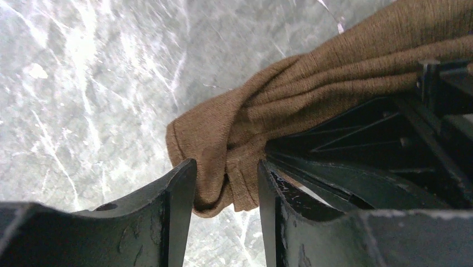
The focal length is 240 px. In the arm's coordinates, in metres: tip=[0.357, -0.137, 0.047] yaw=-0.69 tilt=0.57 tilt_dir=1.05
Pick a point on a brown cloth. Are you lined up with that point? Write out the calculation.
Brown cloth: pixel (360, 67)
Spot straight below the gripper: (230, 151)
Error right in the image ~ 0.077 m
Error up in the image ~ 0.058 m
Image right, in the arm's axes = (cos(yaw), sin(yaw)) = (cos(-0.69), sin(-0.69)) = (0.771, -0.637)
Image up, in the arm's axes = (-sin(yaw), cos(yaw)) = (0.637, 0.771)
Move = error right * image right + error up * image up = 0.077 * (0.771, -0.637) + 0.058 * (0.637, 0.771) = (0.096, -0.004) m
Target = tip + move = (0.357, -0.137) + (0.096, -0.004) = (0.453, -0.141) m
Length of the move = sqrt(0.096**2 + (-0.004)**2) = 0.096 m
Lined up (within 0.02 m)? 0.096 >= 0.02, so no
